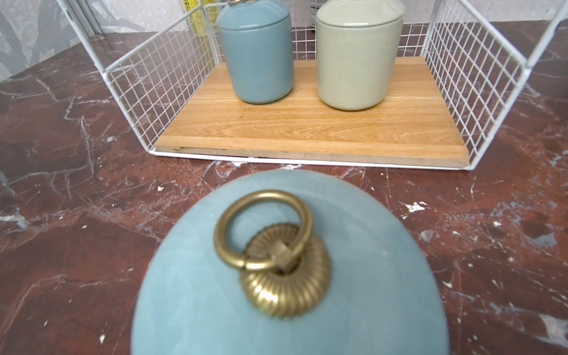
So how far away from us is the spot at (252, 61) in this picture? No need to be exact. approximately 240 mm
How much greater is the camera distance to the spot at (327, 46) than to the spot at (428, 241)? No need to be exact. approximately 55 mm
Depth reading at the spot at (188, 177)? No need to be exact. approximately 228 mm
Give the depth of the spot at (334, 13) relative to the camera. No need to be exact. approximately 205 mm
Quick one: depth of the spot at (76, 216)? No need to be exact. approximately 209 mm
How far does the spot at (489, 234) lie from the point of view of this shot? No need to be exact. approximately 160 mm
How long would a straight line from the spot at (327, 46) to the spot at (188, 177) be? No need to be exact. approximately 171 mm
